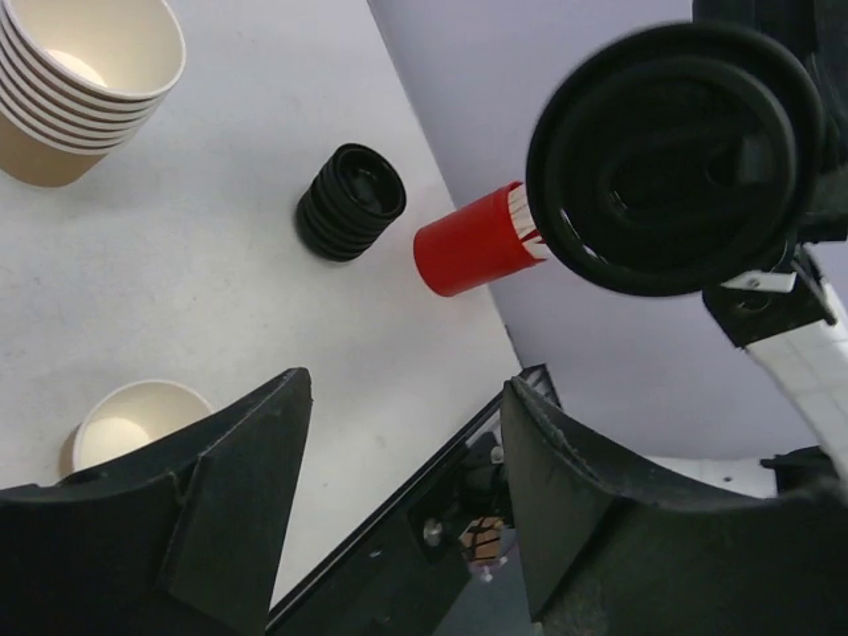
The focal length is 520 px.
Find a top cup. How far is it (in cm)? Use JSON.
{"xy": [119, 49], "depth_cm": 33.5}
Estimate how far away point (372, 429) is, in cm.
57.2
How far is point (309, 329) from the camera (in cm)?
54.3
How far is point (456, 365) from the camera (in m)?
0.71
